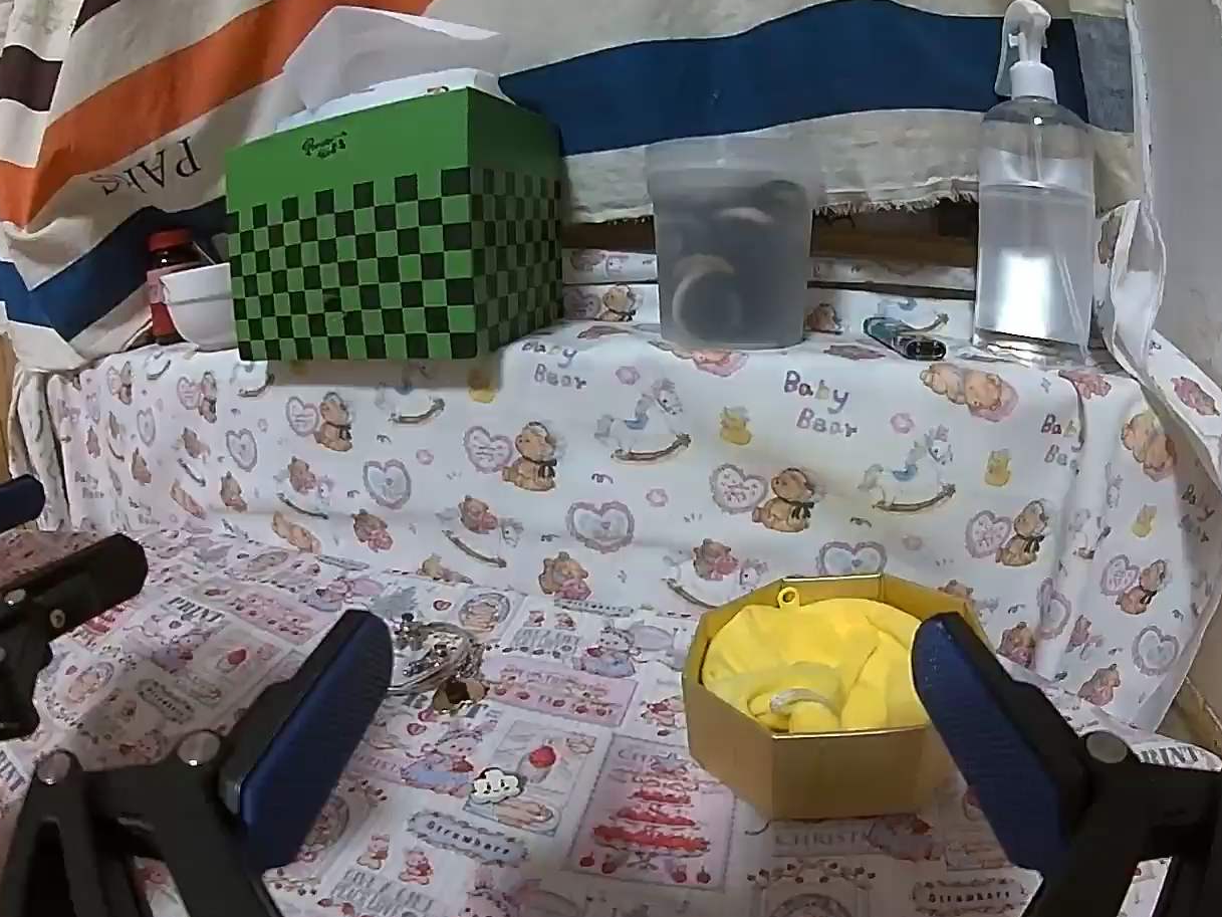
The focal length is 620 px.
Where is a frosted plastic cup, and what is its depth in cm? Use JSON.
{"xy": [734, 201], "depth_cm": 27.6}
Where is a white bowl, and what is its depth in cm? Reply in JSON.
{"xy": [198, 295], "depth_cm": 32.1}
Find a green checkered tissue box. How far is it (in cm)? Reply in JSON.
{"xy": [399, 228], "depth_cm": 26.9}
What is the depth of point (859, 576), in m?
0.28
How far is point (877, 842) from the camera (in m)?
0.17
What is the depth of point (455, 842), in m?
0.17
